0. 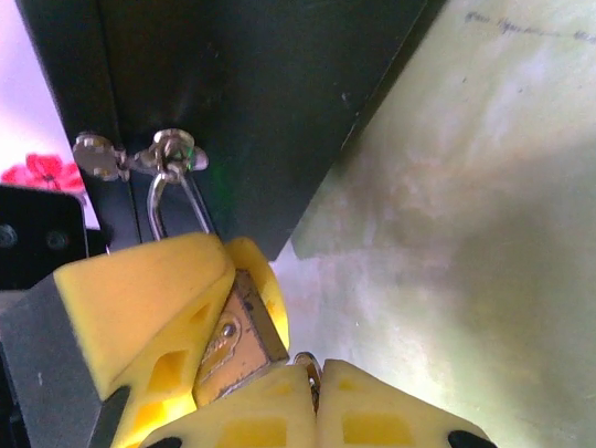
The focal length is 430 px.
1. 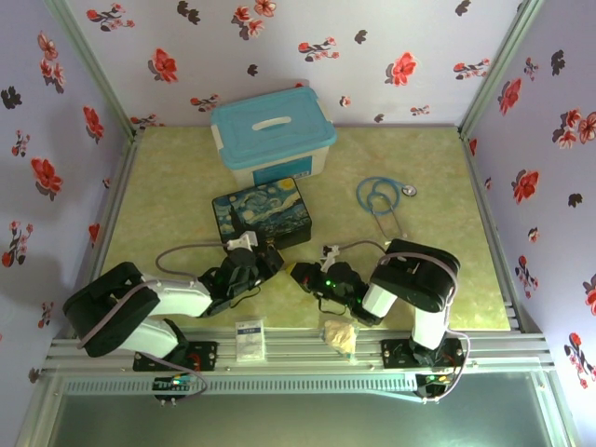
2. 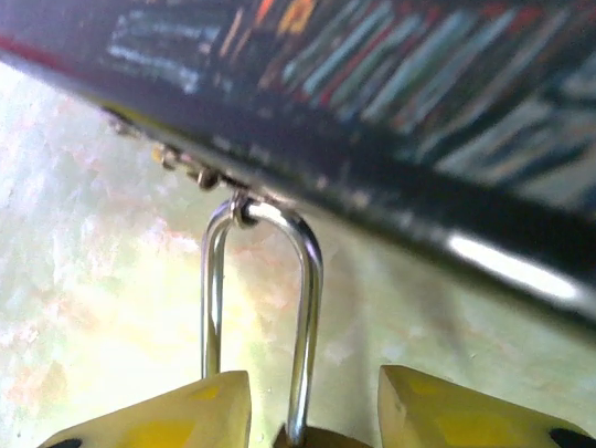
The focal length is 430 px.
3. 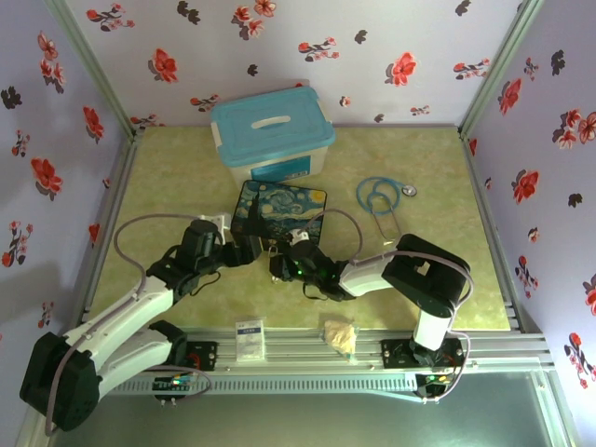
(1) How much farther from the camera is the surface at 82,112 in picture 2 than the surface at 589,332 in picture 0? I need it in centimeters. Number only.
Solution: 19.4
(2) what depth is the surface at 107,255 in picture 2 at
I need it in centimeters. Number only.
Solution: 20.7
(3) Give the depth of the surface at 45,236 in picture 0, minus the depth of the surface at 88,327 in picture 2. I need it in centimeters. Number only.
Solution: -3.6
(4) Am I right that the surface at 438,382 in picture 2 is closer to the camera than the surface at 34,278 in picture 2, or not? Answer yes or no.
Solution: Yes
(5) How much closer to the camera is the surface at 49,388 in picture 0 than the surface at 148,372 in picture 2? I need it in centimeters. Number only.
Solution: 6.8
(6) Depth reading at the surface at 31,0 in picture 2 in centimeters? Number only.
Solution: 8.9
